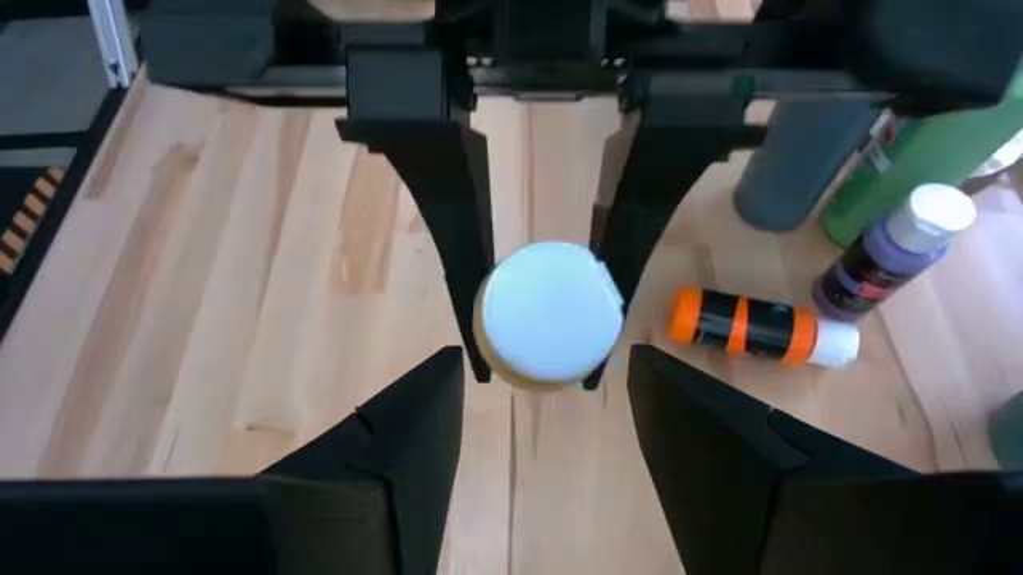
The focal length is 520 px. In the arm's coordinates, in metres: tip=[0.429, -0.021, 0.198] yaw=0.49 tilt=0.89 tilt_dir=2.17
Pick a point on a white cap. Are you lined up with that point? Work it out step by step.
White cap: pixel (552, 312)
Going straight down, the gripper lands at: (558, 371)
Error right in the image ≈ 0.000 m
Error up in the image ≈ 0.006 m
Image right, in the arm's axes = (cos(yaw), sin(yaw)) = (cos(0.49), sin(0.49)) = (0.882, 0.471)
Image up, in the arm's axes = (-sin(yaw), cos(yaw)) = (-0.471, 0.882)
Move = error right × image right + error up × image up = 0.000 × (0.882, 0.471) + 0.006 × (-0.471, 0.882) = (-0.003, 0.005) m
Target = tip + move = (0.429, -0.021) + (-0.003, 0.005) = (0.426, -0.016) m
Distance to move = √((-0.003)² + 0.005²) = 0.006 m
Lined up (within 0.02 m)? 0.006 < 0.02, so yes
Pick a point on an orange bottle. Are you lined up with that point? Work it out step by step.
Orange bottle: pixel (752, 323)
Going straight down, the gripper lands at: (558, 371)
Error right in the image ≈ 0.102 m
Error up in the image ≈ 0.087 m
Image right, in the arm's axes = (cos(yaw), sin(yaw)) = (cos(0.49), sin(0.49)) = (0.882, 0.471)
Image up, in the arm's axes = (-sin(yaw), cos(yaw)) = (-0.471, 0.882)
Move = error right × image right + error up × image up = 0.102 × (0.882, 0.471) + 0.087 × (-0.471, 0.882) = (0.049, 0.125) m
Target = tip + move = (0.429, -0.021) + (0.049, 0.125) = (0.478, 0.104) m
Distance to move = √(0.049² + 0.125²) = 0.134 m
Lined up (within 0.02 m)? 0.134 ≥ 0.02, so no
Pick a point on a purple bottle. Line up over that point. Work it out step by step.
Purple bottle: pixel (886, 256)
Going straight down, the gripper lands at: (558, 371)
Error right in the image ≈ 0.162 m
Error up in the image ≈ 0.104 m
Image right, in the arm's axes = (cos(yaw), sin(yaw)) = (cos(0.49), sin(0.49)) = (0.882, 0.471)
Image up, in the arm's axes = (-sin(yaw), cos(yaw)) = (-0.471, 0.882)
Move = error right × image right + error up × image up = 0.162 × (0.882, 0.471) + 0.104 × (-0.471, 0.882) = (0.094, 0.168) m
Target = tip + move = (0.429, -0.021) + (0.094, 0.168) = (0.523, 0.147) m
Distance to move = √(0.094² + 0.168²) = 0.193 m
Lined up already (within 0.02 m)? 0.193 ≥ 0.02, so no
